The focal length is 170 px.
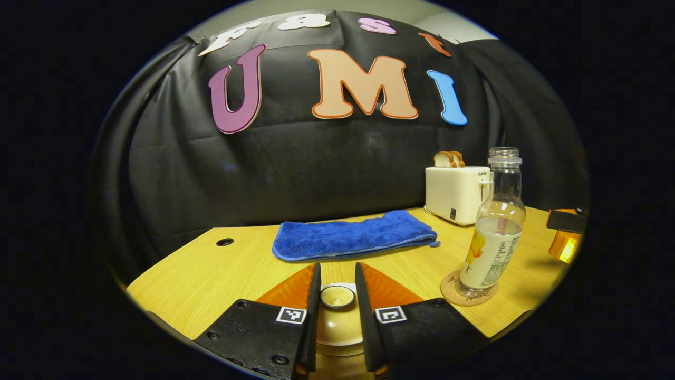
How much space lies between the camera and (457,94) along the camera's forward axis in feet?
1.42

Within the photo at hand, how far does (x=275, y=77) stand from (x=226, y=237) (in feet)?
1.85

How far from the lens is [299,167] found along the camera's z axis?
18.46 inches

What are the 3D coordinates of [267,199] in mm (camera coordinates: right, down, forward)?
(-217, 23, 494)

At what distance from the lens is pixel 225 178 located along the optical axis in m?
0.46

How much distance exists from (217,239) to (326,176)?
39.8cm

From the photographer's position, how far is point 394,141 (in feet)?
1.52

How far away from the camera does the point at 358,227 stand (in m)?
0.36

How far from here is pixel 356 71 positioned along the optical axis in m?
0.38

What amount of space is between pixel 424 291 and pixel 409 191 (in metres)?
0.41

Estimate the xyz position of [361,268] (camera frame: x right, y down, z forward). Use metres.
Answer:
(0.023, 0.078, 0.139)

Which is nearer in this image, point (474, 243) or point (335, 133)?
point (474, 243)

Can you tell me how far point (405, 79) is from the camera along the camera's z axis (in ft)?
1.33

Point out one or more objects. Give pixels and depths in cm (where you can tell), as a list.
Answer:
- wooden table (211,274): 21.4 cm
- uncapped clear water bottle (495,232)
- pale teacup lid (337,330)
- folded blue cloth (353,235): 31.2 cm
- white toaster (456,192): 33.5 cm
- round cork coaster (452,296): 13.5 cm

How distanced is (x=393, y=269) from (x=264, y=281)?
0.21 meters

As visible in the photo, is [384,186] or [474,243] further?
[384,186]

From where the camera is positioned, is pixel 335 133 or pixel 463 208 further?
pixel 335 133

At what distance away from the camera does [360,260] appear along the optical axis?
276 millimetres
